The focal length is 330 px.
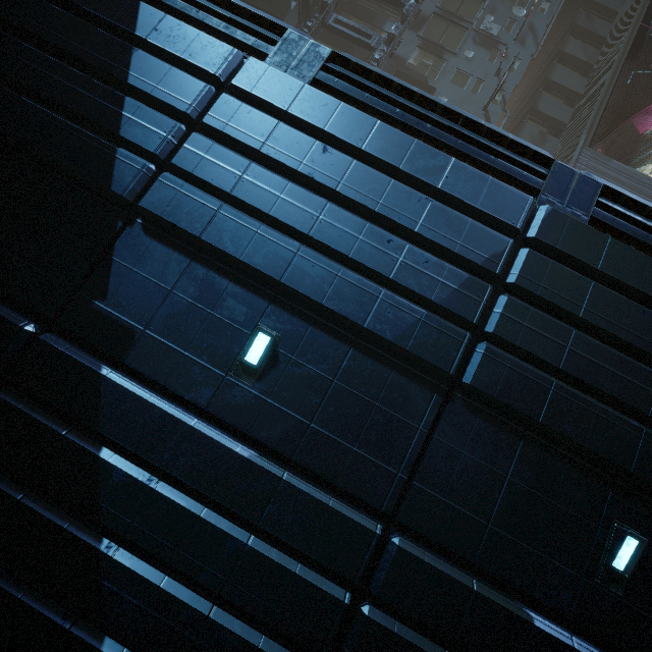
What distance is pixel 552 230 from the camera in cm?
559

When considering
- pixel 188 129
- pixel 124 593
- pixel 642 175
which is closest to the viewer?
pixel 124 593

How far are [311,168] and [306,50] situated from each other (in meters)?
3.07

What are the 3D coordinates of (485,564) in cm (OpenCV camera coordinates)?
(230, 345, 471)

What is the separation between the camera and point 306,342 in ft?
17.1

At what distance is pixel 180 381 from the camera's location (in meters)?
5.02

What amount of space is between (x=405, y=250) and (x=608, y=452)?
433cm

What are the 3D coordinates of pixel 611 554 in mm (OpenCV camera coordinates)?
(4153, 3324, 4738)

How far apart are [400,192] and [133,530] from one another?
6.49 m

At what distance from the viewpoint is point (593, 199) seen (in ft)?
20.5

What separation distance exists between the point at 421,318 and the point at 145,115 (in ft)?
19.2

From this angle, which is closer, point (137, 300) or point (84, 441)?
point (84, 441)

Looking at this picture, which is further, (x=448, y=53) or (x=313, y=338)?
(x=448, y=53)

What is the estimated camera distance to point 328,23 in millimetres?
19734

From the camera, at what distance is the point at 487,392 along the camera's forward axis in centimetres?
499

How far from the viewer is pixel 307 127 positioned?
585 cm

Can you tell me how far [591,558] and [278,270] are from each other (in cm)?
636

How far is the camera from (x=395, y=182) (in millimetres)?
5637

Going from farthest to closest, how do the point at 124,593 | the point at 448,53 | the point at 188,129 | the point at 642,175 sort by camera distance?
the point at 448,53 → the point at 642,175 → the point at 188,129 → the point at 124,593

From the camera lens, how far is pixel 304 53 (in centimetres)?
662

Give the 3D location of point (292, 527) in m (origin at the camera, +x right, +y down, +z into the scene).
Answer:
(-0.46, 2.77, 4.49)

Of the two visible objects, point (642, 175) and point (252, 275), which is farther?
point (642, 175)

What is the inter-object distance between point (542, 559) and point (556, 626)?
80cm
